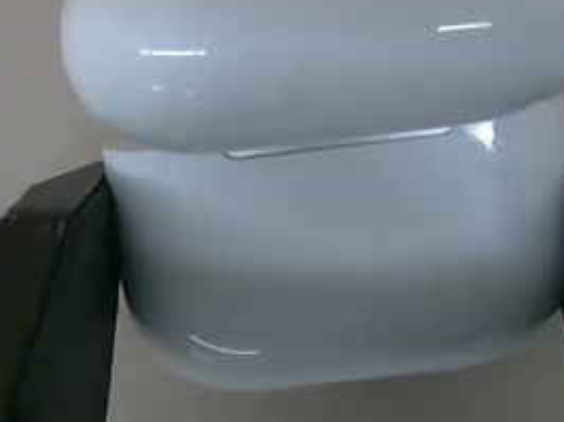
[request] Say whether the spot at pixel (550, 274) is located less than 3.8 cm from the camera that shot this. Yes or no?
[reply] no
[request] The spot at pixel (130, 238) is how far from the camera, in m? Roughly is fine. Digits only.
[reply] 0.09
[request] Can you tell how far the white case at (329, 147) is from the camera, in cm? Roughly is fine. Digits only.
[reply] 8
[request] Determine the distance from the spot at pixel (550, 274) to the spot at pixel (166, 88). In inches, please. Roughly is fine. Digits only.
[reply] 2
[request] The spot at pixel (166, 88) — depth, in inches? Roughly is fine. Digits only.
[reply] 3
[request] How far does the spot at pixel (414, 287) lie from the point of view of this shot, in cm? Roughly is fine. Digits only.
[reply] 9
